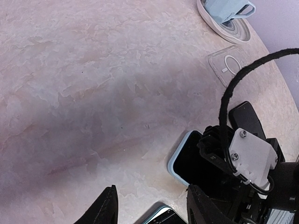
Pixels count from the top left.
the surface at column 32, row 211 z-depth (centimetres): 14.1
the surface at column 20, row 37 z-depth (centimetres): 19.6
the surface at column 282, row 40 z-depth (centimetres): 44.8
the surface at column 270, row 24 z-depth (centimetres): 46.2
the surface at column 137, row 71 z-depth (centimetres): 24.7
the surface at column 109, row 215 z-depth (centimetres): 7.7
